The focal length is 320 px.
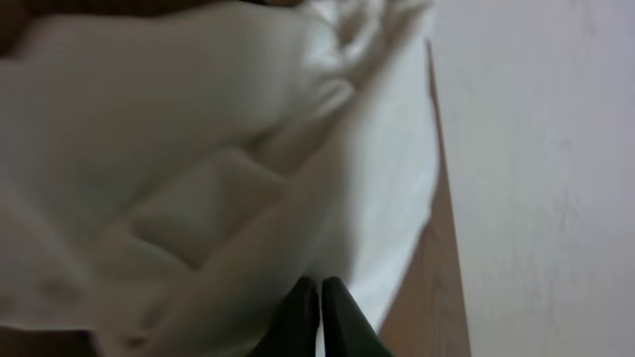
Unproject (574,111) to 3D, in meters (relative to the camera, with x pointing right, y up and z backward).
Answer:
(0.267, 0.071, -0.334)

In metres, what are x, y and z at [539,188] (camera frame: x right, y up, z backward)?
(0.282, -0.013, -0.411)

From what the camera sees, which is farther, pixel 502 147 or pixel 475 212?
pixel 475 212

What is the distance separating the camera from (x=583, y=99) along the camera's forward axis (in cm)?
32.4

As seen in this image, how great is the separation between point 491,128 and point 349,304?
1.279 ft

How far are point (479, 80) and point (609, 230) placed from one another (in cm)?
25.3

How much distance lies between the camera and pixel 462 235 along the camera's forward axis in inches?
21.07

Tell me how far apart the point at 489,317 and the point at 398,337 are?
33.9 centimetres

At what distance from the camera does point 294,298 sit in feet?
0.25

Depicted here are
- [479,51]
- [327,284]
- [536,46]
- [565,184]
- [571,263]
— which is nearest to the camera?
[327,284]

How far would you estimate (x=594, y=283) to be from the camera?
0.46 meters

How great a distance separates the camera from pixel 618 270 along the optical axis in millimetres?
427

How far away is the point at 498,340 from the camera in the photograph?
0.67 meters

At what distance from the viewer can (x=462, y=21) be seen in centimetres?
33.7

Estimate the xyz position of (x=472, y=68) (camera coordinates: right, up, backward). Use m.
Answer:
(0.172, 0.125, -0.361)

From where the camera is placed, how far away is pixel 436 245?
47.4 cm

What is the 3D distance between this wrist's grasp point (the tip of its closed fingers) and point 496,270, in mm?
553

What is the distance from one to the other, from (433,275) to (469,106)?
9.87 inches

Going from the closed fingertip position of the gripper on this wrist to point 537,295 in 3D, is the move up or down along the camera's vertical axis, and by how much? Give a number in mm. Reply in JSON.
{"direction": "down", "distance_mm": 159}

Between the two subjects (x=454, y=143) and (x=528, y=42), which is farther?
(x=454, y=143)

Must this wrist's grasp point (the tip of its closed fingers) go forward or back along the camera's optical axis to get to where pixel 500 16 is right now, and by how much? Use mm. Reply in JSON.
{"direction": "forward", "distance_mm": 221}

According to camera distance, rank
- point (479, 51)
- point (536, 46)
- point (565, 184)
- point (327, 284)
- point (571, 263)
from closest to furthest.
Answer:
1. point (327, 284)
2. point (536, 46)
3. point (479, 51)
4. point (565, 184)
5. point (571, 263)

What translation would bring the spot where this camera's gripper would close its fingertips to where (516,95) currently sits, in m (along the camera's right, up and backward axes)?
(0.218, 0.126, -0.259)

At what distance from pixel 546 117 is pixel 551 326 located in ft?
1.38

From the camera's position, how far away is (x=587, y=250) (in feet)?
1.41

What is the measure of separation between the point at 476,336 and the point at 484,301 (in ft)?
0.48

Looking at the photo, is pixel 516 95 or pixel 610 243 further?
pixel 610 243
